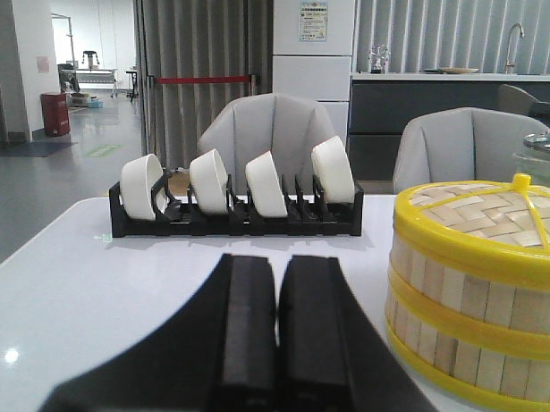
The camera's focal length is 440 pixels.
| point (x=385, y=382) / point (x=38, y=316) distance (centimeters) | 51 |
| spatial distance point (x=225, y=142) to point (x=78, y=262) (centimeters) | 89 |
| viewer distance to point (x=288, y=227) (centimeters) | 71 |
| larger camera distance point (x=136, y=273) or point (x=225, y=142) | point (x=225, y=142) |
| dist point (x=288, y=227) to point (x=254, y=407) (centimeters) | 63 |
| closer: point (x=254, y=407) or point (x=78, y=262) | point (x=254, y=407) |
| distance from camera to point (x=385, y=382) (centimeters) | 8 |
